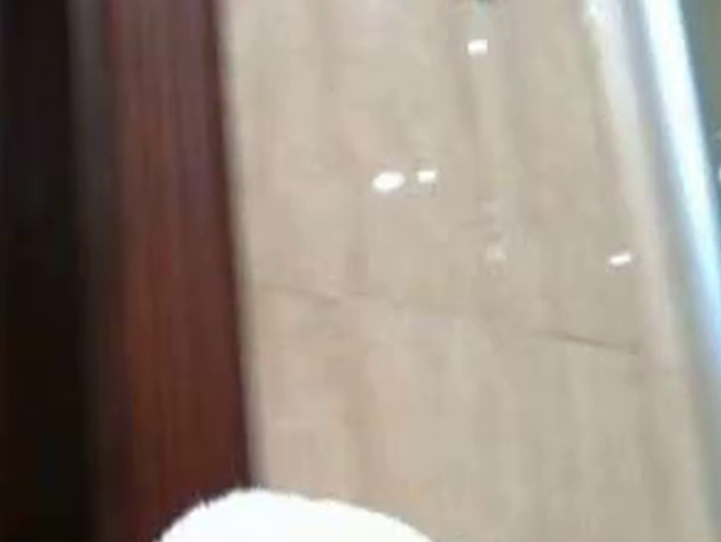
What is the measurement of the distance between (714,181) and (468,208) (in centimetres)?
33.7

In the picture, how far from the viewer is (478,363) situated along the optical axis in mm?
547

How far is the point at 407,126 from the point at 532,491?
0.203 m

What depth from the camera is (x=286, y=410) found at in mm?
435

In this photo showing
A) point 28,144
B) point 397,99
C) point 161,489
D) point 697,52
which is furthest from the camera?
point 697,52

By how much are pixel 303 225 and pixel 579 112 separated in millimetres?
327

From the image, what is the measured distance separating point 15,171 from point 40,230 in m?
0.040

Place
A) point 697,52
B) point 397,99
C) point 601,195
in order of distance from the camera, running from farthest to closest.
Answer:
1. point 697,52
2. point 601,195
3. point 397,99

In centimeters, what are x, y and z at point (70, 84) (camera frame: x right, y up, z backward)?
(-16.7, 8.0, -45.6)

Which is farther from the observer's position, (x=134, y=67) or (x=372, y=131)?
(x=372, y=131)

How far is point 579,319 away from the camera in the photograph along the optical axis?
0.636 meters

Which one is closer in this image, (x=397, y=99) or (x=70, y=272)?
(x=70, y=272)

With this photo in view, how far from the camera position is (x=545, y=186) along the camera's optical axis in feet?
2.141

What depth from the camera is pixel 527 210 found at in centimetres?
62.9

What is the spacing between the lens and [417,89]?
1.905ft

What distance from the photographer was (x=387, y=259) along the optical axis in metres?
0.517

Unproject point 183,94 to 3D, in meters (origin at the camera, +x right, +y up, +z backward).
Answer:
(-0.097, 0.071, -0.437)

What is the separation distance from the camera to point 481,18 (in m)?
0.655

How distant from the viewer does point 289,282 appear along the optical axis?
460 millimetres

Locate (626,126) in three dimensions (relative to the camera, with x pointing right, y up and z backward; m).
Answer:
(0.233, 0.093, -0.761)

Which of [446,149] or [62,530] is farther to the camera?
[446,149]

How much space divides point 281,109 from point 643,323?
0.361m

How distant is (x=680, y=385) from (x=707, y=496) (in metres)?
0.072
